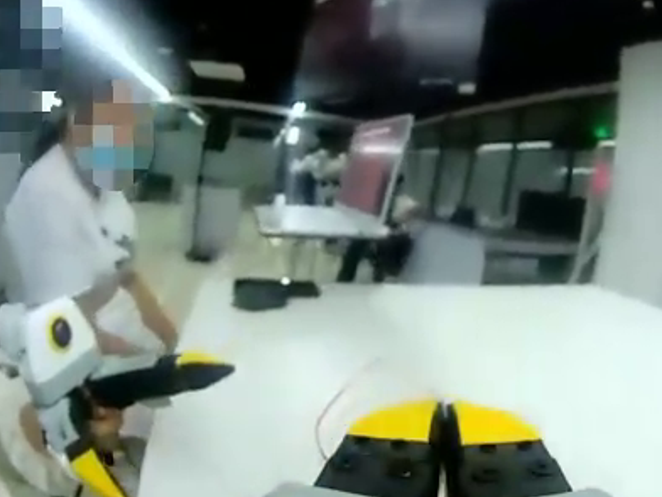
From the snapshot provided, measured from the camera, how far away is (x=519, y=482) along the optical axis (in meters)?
0.054

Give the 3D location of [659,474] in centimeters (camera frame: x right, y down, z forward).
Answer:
(28.6, 23.0, 17.9)

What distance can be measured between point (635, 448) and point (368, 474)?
37.4 cm

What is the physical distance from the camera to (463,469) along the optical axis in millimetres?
63

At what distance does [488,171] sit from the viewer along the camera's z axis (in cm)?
371.7

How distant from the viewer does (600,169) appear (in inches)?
86.85

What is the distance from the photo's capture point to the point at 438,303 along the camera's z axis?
0.699m

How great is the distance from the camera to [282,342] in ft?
1.585

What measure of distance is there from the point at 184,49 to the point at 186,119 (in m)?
0.884

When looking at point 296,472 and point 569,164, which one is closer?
point 296,472

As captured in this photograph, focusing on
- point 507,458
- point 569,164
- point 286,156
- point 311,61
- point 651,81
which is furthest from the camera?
point 286,156

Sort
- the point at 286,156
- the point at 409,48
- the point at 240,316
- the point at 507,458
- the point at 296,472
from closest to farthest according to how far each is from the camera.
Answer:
the point at 507,458
the point at 296,472
the point at 240,316
the point at 409,48
the point at 286,156

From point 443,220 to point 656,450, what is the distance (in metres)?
2.605

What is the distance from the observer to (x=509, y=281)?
7.334ft

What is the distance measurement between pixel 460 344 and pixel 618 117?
114.54 inches

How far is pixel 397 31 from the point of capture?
68.1 cm

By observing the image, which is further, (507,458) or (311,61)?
(311,61)

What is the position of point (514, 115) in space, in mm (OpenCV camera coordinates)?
(1963, -1497, 3396)

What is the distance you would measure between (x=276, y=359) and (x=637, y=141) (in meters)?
2.989

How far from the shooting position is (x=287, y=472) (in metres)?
0.252

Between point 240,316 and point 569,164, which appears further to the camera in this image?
point 569,164

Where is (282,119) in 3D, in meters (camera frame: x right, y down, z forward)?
(-0.650, -1.542, 4.173)

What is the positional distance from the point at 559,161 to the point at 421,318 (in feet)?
10.352
